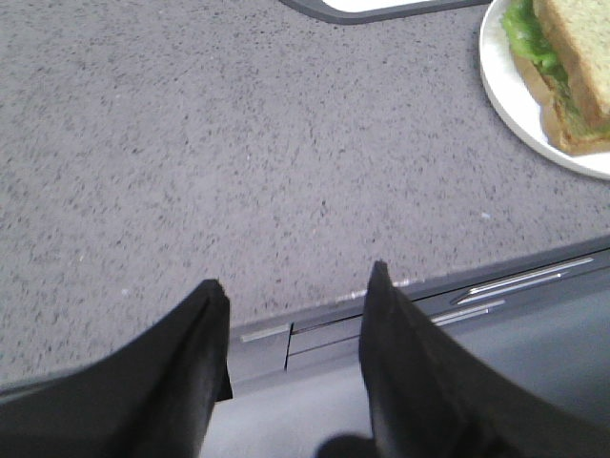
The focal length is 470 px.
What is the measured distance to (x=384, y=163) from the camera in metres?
0.313

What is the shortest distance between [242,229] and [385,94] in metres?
0.142

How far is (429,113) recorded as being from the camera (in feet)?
1.084

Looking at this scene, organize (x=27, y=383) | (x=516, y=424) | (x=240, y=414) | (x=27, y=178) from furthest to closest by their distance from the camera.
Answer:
(x=240, y=414) → (x=27, y=178) → (x=27, y=383) → (x=516, y=424)

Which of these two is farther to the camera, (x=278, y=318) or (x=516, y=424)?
(x=278, y=318)

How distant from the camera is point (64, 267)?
276 millimetres

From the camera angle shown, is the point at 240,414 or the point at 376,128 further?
the point at 240,414

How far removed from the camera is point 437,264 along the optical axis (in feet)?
0.945

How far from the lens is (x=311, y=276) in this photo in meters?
0.281

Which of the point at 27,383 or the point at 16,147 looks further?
the point at 16,147

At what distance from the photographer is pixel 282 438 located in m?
1.006

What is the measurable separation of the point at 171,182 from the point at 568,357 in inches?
44.57

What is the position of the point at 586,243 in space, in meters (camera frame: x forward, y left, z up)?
(0.304, -0.181, -0.023)

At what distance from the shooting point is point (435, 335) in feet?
0.288

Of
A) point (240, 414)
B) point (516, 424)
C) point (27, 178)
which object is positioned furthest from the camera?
point (240, 414)

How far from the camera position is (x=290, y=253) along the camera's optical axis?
11.26 inches

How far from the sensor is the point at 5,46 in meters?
0.334

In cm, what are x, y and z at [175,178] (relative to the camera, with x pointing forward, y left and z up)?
(30.1, 8.4, 1.9)

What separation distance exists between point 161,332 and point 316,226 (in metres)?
0.210

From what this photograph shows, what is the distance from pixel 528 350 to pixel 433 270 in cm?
97.9

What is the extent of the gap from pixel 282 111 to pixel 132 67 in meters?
0.111

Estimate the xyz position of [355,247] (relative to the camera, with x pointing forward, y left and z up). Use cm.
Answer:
(29.0, -3.1, -2.5)
